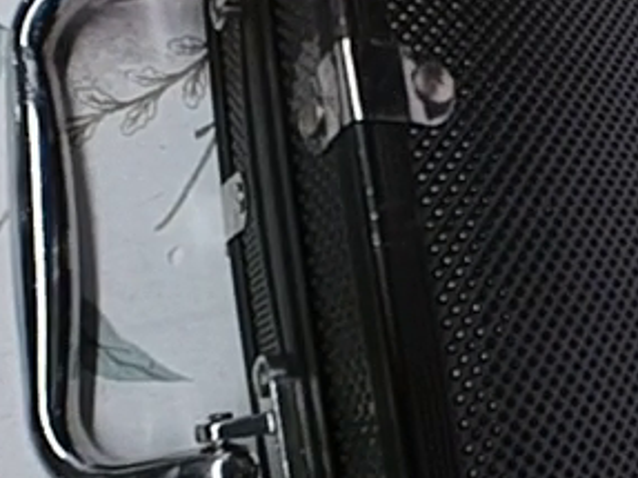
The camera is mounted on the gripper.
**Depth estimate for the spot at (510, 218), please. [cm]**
10

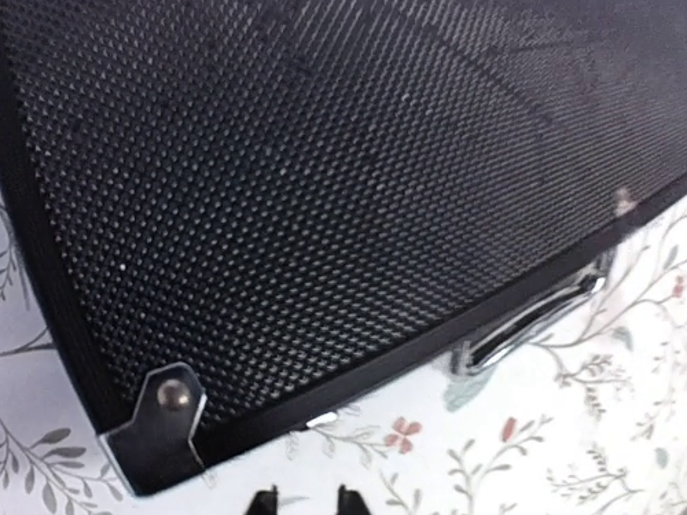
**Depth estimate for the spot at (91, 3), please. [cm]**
7

